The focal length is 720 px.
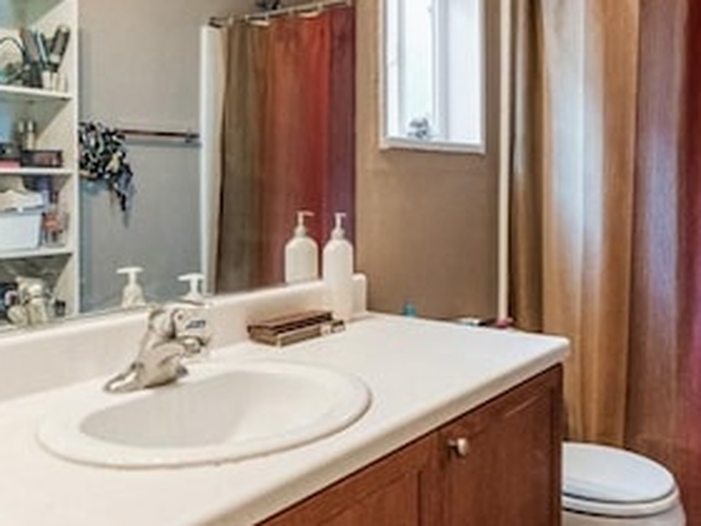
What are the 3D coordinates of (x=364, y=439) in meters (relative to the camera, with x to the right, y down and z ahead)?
(0.02, 0.23, 1.02)

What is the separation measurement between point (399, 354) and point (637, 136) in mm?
1130

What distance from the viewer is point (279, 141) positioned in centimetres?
166

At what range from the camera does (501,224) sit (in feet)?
7.80

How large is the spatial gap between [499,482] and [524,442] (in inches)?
4.3

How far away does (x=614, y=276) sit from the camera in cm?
217

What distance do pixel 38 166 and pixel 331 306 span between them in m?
0.73

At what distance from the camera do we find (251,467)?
92 cm

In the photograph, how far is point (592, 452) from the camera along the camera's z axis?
2.04 m

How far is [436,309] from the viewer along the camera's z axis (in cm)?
210

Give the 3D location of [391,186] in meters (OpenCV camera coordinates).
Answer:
(0.11, -0.21, 1.88)

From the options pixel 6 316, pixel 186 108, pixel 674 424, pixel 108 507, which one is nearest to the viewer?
pixel 108 507

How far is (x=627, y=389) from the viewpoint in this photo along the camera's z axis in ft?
7.25

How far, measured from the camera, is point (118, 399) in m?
1.19

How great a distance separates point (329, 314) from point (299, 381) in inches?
14.7

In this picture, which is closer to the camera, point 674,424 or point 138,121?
point 138,121

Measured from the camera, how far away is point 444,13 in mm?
2159

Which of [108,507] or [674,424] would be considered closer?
[108,507]

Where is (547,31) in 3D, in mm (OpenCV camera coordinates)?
(638, -754, 2225)

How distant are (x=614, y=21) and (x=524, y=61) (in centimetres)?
31

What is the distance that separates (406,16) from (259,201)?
755 millimetres

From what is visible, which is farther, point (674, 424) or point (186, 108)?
point (674, 424)

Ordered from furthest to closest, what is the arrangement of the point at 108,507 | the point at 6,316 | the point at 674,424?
the point at 674,424
the point at 6,316
the point at 108,507
